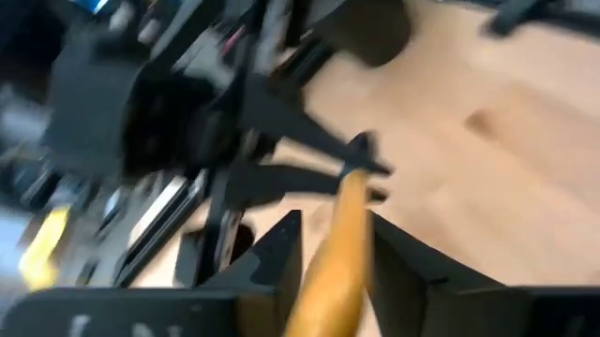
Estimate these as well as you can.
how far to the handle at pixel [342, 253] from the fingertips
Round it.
About 3cm
